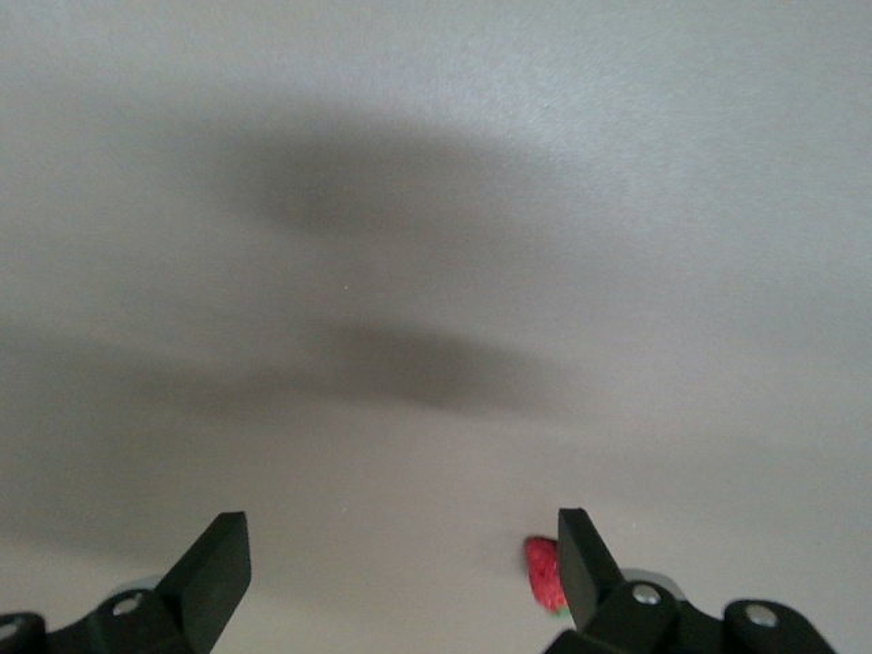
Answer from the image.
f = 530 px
how far is the strawberry away from the gripper tips Around 13.5 cm to the strawberry.
